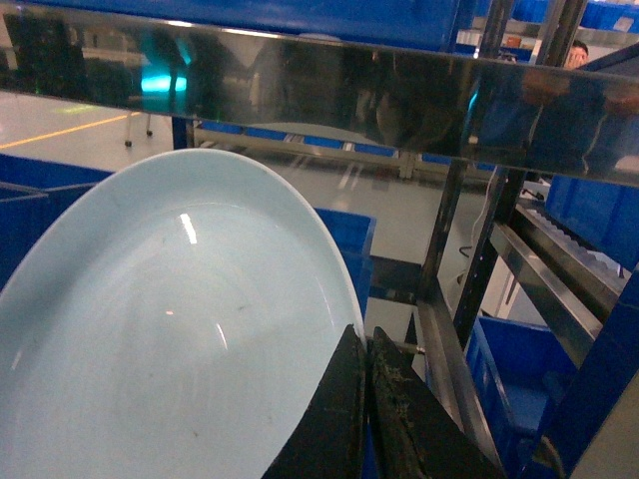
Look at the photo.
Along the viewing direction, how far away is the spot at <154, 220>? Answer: 16.7 centimetres.
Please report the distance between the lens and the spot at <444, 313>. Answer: That's 84.8 centimetres.
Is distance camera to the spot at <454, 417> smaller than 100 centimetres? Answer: Yep.
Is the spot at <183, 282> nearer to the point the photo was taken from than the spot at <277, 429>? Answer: Nope.
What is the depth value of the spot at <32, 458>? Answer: About 14.6 centimetres from the camera.
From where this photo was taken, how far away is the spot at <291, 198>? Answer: I'd estimate 13.0 centimetres.
